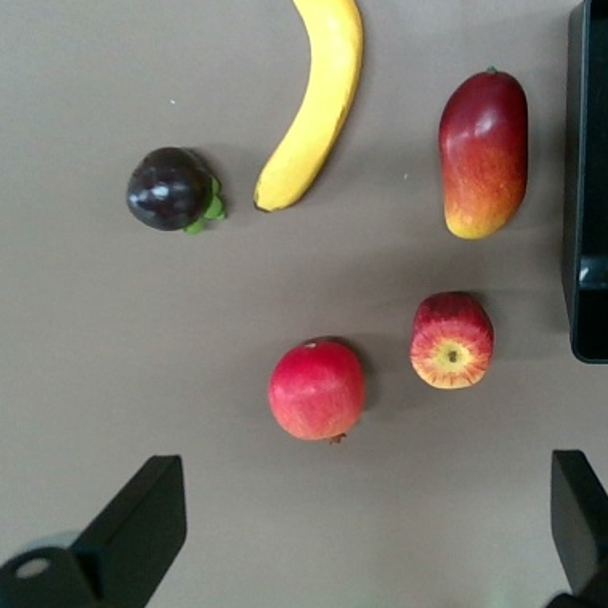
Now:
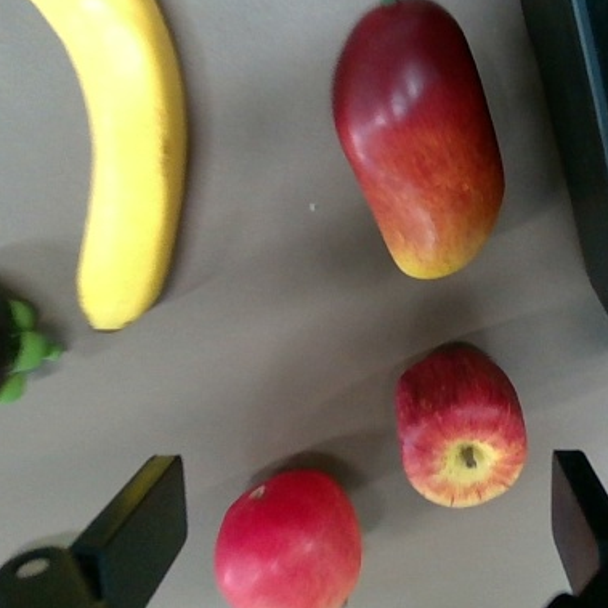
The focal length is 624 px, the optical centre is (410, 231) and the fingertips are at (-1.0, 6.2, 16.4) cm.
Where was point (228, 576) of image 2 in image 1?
[279, 388]
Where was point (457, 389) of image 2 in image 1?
[459, 310]
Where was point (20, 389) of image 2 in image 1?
[198, 229]
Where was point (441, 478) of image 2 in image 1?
[432, 363]
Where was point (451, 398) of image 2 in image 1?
[453, 313]
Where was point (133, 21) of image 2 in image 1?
[351, 40]
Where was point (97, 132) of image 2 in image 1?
[307, 93]
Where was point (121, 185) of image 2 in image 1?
[310, 126]
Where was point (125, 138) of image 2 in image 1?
[323, 101]
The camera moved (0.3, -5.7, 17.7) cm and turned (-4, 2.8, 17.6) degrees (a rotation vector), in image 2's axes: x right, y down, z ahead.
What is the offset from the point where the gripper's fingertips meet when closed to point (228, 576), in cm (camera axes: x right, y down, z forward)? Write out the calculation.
In image 1: (279, 388)
Lens distortion: small
Corrected for the turn = (279, 388) rotated by (4, -2.8, -17.6) degrees = (297, 381)
Parallax in y = 381 - 576 = -195 px
Pixels from centre = 381 - 231 = 150 px
Depth = (focal length * move down - pixels from centre * move ahead) / parallax = (624 * (-5.7) - 150 * 17.7) / (-195) = (-3556.8 - 2655) / (-195) = -6211.8 / (-195) = 31.9 cm
Right of the camera ~ -9.4 cm
Down from the camera ~ 17.9 cm
Offset = (right, down, depth) - fingertips = (-9.4, 17.9, 31.9) - (-1.0, 6.2, 16.4) = (-8.4, 11.7, 15.5) cm
Between the fingers? no
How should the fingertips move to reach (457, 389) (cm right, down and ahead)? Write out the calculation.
In image 1: (459, 310)
Lens distortion: small
Corrected for the turn = (459, 310) rotated by (4, -2.8, -17.6) degrees = (443, 253)
Parallax in y = 253 - 389 = -136 px
Pixels from centre = 253 - 231 = 22 px
Depth = (focal length * move down - pixels from centre * move ahead) / parallax = (624 * (-5.7) - 22 * 17.7) / (-136) = (-3556.8 - 389.4) / (-136) = -3946.2 / (-136) = 29.0 cm
Right of the camera = (x - centre x) * depth / focal length = (457 - 410) * 29.0 / 624 = 2.2 cm
Down from the camera = (y - centre y) * depth / focal length = (389 - 231) * 29.0 / 624 = 7.3 cm
Offset = (right, down, depth) - fingertips = (2.2, 7.3, 29.0) - (-1.0, 6.2, 16.4) = (3.2, 1.1, 12.6) cm
Between the fingers? no
